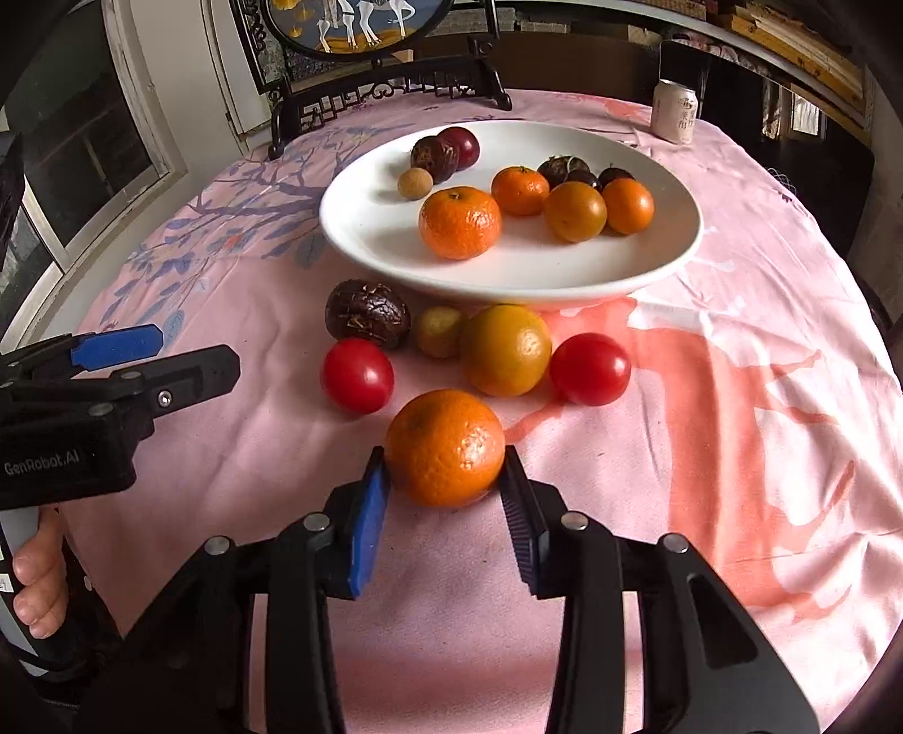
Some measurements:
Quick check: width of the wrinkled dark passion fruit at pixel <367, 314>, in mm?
approx. 24 millimeters

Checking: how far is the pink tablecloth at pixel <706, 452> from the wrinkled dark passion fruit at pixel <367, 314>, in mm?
approx. 155 millimeters

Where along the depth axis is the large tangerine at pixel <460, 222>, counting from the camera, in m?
approx. 0.164 meters

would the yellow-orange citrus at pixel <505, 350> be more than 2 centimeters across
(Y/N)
Y

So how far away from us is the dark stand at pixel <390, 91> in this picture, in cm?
approx. 43.8 centimeters

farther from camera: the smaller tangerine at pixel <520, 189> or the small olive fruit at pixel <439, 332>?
the smaller tangerine

